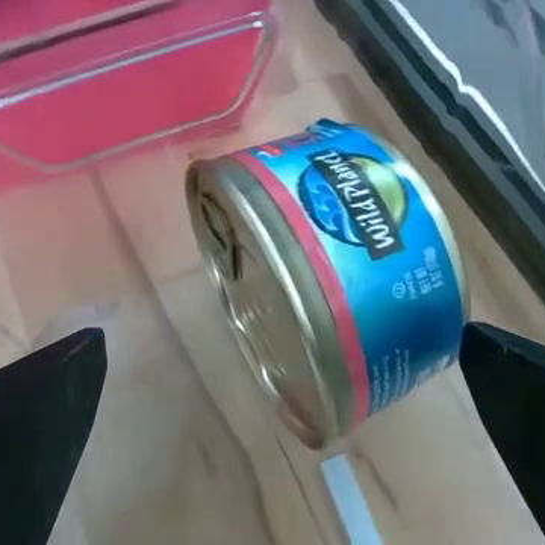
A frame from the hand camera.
(1) To set a cup down right next to the blue label at [361, 202], which side of the image should it go on, right or left?
Solution: Right.
(2) If the robot turns its camera a little to the right, does the blue label at [361, 202] move toward the middle of the view?
Solution: Yes.
